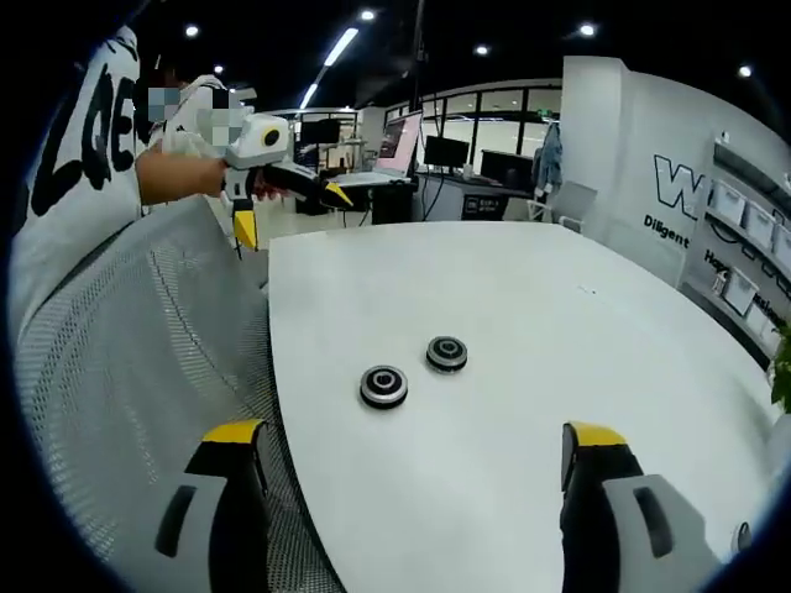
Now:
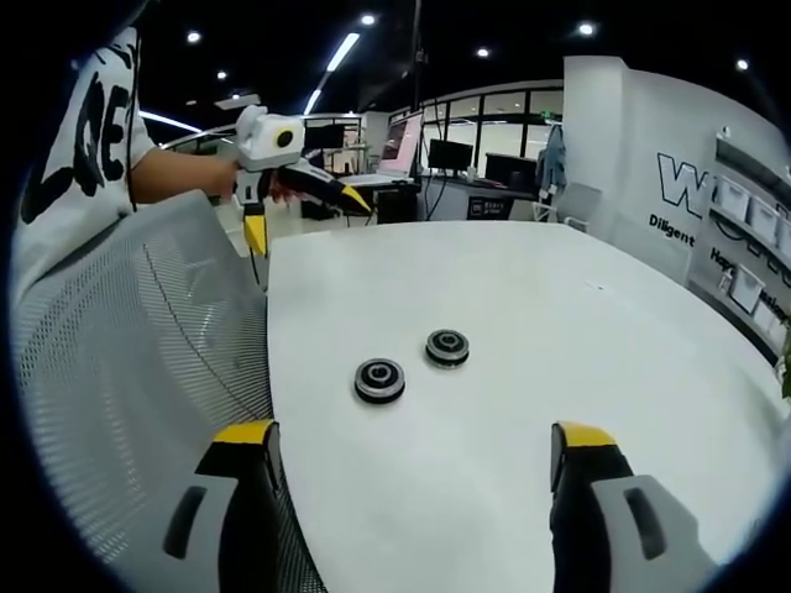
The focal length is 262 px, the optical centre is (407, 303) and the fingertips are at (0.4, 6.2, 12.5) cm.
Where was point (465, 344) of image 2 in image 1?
[463, 350]
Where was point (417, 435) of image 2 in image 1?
[420, 439]
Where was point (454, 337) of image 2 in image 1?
[453, 344]
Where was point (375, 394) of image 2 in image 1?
[380, 400]
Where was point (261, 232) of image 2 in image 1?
[251, 227]
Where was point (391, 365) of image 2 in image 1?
[394, 372]
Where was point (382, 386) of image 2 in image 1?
[386, 392]
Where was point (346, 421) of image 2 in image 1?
[353, 427]
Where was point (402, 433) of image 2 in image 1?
[407, 437]
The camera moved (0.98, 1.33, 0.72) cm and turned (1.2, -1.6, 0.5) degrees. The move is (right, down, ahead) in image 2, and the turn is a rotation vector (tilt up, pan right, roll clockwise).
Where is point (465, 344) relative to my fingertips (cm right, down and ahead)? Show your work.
Same point in image 1: (463, 350)
Lens distortion: too large to triangulate
Depth ≈ 25.5 cm
Right of the camera ≈ 5.8 cm
Down from the camera ≈ 4.0 cm
Offset = (right, down, depth) - fingertips = (5.8, 4.0, 25.5) - (0.4, 6.2, 12.5) = (5.4, -2.2, 13.0) cm
Between the fingers? no
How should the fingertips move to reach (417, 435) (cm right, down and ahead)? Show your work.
Same point in image 1: (420, 439)
Lens distortion: too large to triangulate
Depth ≈ 18.3 cm
Right of the camera ≈ 0.7 cm
Down from the camera ≈ 10.1 cm
Offset = (right, down, depth) - fingertips = (0.7, 10.1, 18.3) - (0.4, 6.2, 12.5) = (0.3, 3.9, 5.8) cm
Between the fingers? no
